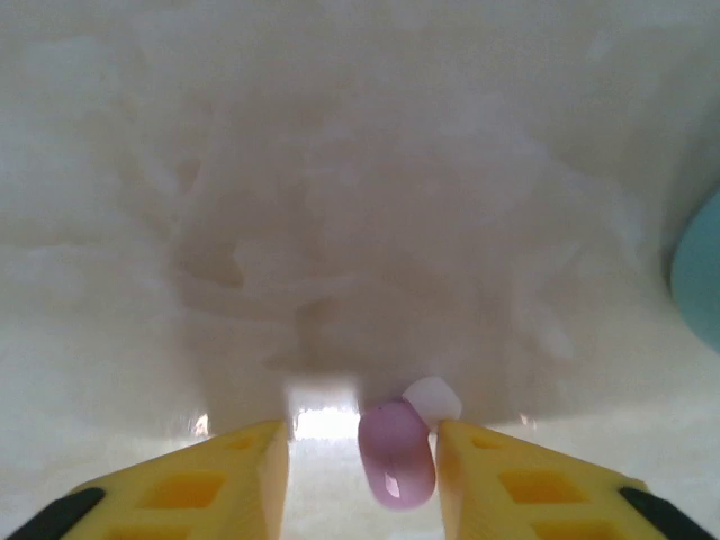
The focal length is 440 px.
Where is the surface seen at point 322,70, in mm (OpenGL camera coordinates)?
(-7, 35, -76)

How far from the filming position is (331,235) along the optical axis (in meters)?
0.085

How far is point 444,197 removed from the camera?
3.28 inches

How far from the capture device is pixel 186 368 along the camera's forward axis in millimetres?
92

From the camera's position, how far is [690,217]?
0.086 meters

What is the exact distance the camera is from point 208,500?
71mm

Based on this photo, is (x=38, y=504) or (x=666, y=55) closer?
(x=666, y=55)

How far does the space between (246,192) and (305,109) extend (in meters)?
0.018

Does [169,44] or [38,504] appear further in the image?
[38,504]

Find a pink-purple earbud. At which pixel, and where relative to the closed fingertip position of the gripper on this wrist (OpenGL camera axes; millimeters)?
(396, 456), offset (6, 0, 7)

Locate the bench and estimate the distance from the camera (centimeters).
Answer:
[338, 169], 8.1 centimeters

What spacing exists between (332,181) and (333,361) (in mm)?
37

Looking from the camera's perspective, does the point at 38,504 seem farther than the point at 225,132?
Yes

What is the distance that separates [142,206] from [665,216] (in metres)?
0.100

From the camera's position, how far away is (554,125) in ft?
0.263

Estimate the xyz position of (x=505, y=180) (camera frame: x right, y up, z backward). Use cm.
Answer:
(2.7, 1.8, -8.3)

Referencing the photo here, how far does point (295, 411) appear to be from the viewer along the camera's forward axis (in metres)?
0.096

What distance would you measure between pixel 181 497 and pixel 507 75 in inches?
3.54

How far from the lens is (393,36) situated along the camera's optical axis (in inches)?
2.94
